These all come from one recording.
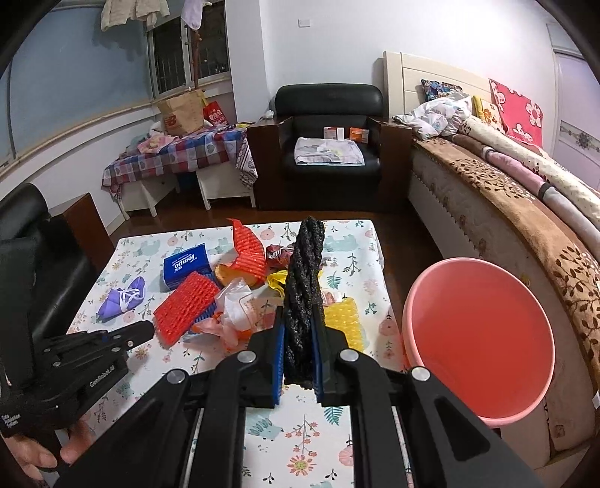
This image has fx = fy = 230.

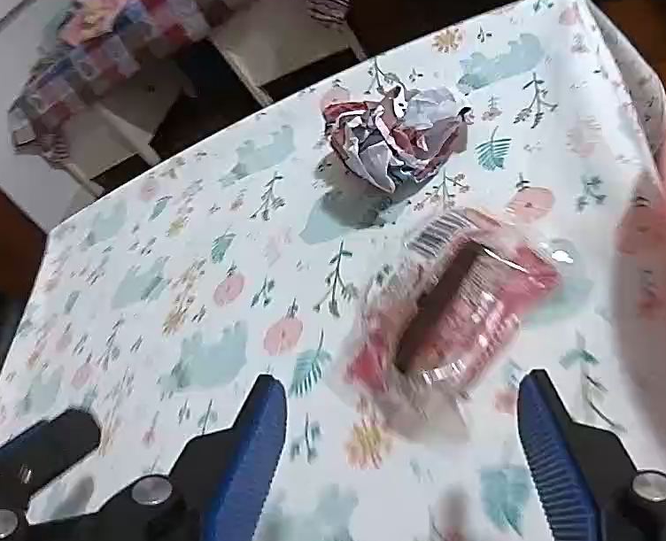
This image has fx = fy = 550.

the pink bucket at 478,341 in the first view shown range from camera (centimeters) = 28
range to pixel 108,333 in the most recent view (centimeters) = 36
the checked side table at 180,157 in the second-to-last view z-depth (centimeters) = 124
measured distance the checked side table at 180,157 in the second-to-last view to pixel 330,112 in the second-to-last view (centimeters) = 107
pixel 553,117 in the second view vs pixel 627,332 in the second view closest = pixel 627,332 in the second view
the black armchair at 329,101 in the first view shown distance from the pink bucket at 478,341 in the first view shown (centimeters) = 166
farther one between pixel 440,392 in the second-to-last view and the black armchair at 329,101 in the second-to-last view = black armchair at 329,101 in the second-to-last view
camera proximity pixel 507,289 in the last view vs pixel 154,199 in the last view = pixel 507,289 in the last view
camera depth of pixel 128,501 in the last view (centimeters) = 8
